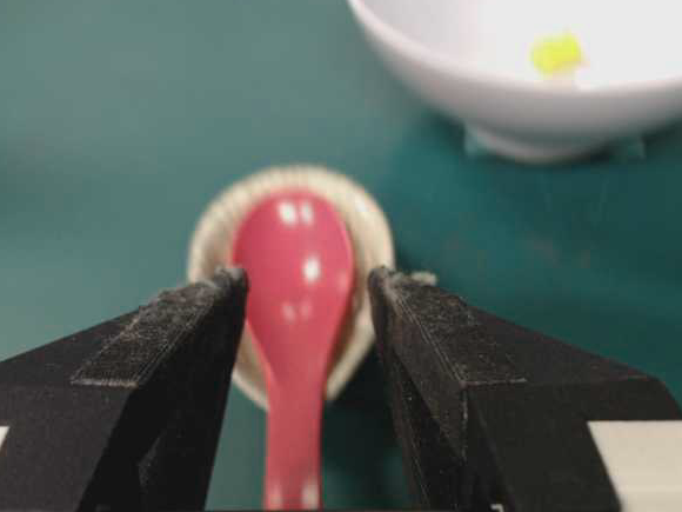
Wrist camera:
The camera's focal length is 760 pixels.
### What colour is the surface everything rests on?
Dark green or teal

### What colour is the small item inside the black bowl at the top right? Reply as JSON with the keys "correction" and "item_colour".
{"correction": "The bowl is white, not black.", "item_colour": "yellow"}

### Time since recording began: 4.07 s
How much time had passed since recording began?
4.07 s had passed since recording began.

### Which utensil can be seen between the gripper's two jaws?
A spoon

### Work out how far the spoon seen at (300,276) is from the camera's viewpoint.
228 mm

### Would the bowl seen at (515,101) be more than 130 mm from the camera in this shot? Reply YES or NO.
YES

### distance the bowl seen at (515,101) and the spot at (568,205)
66 mm

